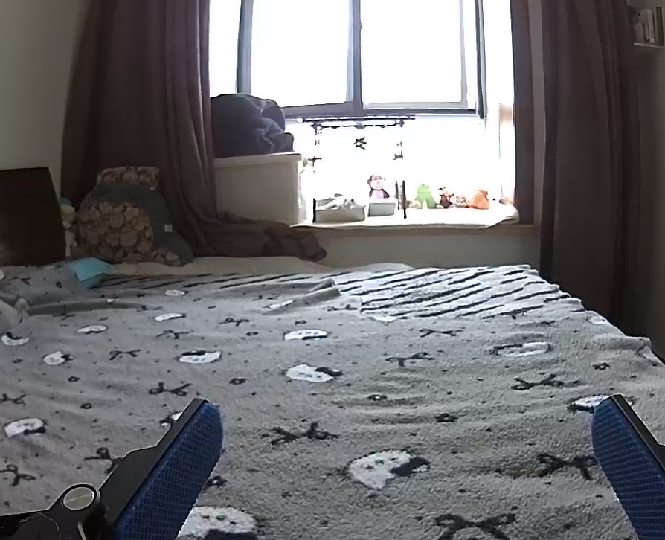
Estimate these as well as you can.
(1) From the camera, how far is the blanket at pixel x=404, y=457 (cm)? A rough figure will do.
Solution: About 54cm.
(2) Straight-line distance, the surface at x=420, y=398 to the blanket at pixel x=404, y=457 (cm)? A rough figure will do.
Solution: It's about 16cm.
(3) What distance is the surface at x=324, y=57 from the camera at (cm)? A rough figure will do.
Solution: 252cm, roughly.
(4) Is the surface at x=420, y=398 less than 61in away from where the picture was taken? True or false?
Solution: true
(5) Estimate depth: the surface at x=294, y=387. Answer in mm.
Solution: I'd estimate 753mm.
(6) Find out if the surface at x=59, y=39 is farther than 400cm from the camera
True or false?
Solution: false
